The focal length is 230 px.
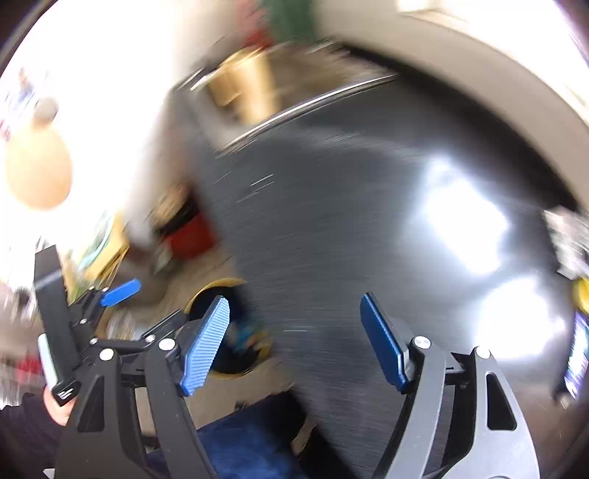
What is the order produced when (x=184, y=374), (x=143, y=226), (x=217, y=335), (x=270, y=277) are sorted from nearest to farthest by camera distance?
(x=184, y=374) < (x=217, y=335) < (x=270, y=277) < (x=143, y=226)

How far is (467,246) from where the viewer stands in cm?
21.1

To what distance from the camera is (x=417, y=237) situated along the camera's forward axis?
0.757ft

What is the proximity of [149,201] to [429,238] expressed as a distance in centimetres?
124.9

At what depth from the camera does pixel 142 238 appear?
3.809ft

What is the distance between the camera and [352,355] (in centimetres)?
19.6

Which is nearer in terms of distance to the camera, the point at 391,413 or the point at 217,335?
the point at 217,335

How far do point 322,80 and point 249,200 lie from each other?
36.6 centimetres

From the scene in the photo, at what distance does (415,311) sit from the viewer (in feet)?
0.655

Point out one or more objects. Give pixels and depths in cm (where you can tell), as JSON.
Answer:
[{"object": "bin", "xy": [213, 287], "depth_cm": 55.5}, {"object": "dark counter", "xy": [350, 220], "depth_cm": 25.7}, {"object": "blue tube", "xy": [576, 353]}]

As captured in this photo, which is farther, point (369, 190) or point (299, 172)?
point (299, 172)

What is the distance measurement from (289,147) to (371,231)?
186 millimetres

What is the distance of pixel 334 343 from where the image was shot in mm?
205

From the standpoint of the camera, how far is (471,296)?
188mm

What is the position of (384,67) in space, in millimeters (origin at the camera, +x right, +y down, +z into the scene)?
(222, -432, 407)

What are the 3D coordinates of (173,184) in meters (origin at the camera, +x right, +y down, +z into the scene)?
(-0.642, -0.299, 1.040)

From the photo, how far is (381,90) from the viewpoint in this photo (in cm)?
36.5

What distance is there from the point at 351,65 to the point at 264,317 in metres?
0.580
